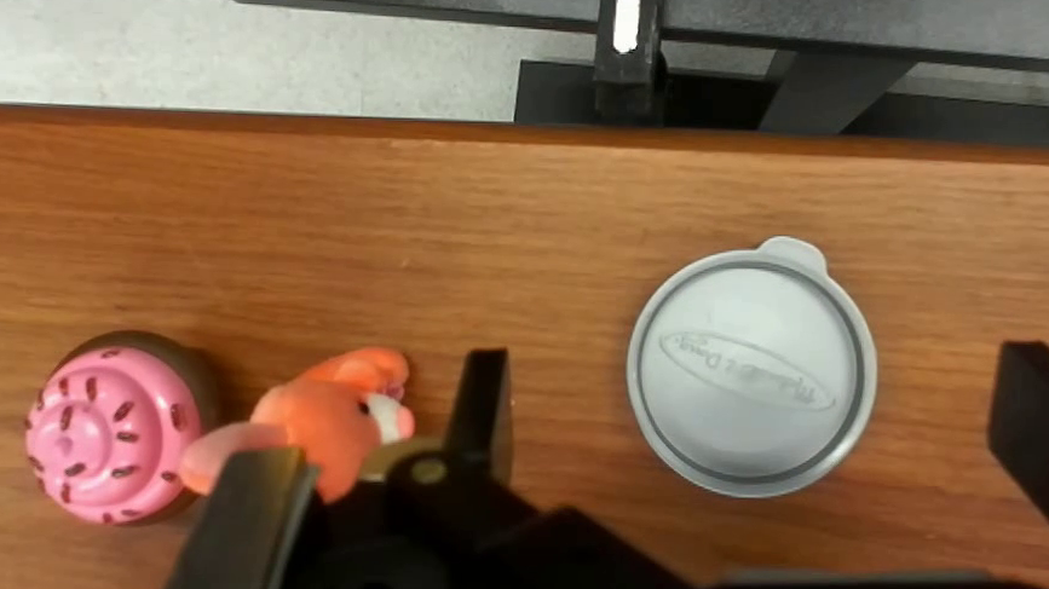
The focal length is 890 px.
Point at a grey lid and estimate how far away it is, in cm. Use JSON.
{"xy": [749, 345], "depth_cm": 25.1}
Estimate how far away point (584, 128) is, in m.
0.264
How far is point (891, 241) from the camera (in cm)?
25.1
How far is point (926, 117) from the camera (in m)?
0.897
